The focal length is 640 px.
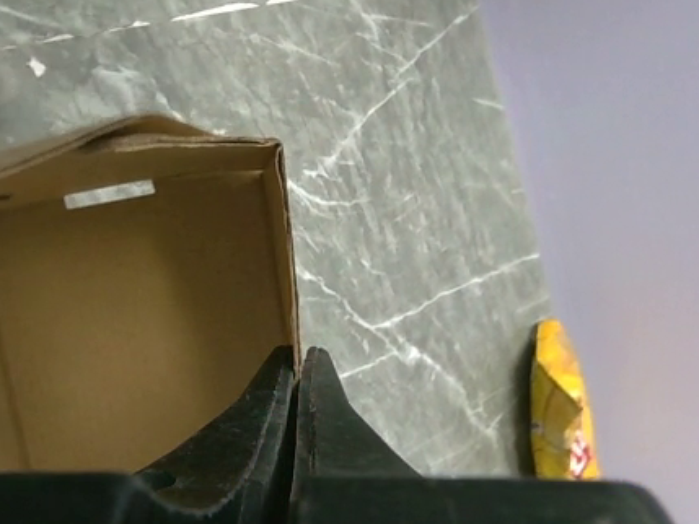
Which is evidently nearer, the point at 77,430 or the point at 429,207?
the point at 77,430

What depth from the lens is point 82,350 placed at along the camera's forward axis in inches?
7.51

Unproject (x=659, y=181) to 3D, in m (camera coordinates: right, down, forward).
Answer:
(0.271, -0.070, 0.574)

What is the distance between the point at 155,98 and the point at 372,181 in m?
0.168

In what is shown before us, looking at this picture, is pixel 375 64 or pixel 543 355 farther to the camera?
pixel 543 355

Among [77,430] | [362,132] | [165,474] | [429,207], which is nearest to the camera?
[165,474]

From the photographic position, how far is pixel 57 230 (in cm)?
18.2

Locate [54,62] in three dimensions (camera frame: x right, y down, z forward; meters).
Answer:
(-0.110, -0.074, 0.235)

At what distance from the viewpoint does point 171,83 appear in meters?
0.281

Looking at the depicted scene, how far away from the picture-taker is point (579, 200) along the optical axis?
0.617 metres

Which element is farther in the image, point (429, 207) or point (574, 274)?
point (574, 274)

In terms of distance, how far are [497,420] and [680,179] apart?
262 mm

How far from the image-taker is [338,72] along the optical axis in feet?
1.276

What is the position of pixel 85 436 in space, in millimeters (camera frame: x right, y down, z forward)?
(-83, 55, 196)

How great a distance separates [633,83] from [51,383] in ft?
1.725

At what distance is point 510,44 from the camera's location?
59.6 cm

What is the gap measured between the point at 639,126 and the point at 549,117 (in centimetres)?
7.7

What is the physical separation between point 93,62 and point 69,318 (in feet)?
0.371

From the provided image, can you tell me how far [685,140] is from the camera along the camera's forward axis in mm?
551

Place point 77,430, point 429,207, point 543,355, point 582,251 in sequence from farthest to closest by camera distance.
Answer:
point 582,251
point 543,355
point 429,207
point 77,430

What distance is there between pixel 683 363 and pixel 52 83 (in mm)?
598

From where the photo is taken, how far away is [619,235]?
609 millimetres

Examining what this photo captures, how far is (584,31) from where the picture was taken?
561mm
